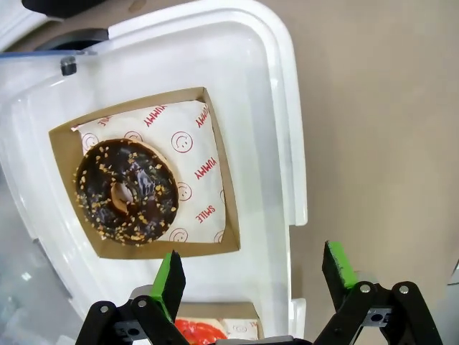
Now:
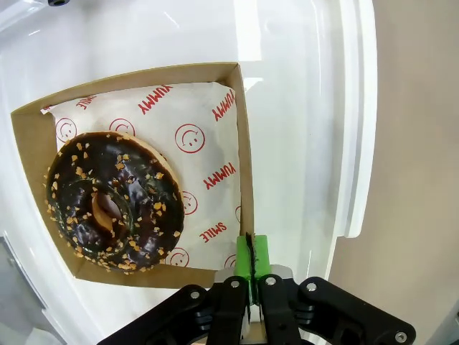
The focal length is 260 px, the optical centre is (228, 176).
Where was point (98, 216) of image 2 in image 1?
[116, 202]
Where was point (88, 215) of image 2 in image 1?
[108, 200]
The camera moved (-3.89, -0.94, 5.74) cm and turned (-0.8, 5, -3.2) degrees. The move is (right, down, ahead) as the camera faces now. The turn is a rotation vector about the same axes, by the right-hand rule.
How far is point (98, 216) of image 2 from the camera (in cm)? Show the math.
Same point in image 1: (116, 202)
Lens distortion: too large to triangulate
Depth ≈ 13.9 cm
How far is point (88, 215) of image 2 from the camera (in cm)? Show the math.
Same point in image 1: (108, 200)
Lens distortion: too large to triangulate
Depth ≈ 13.5 cm
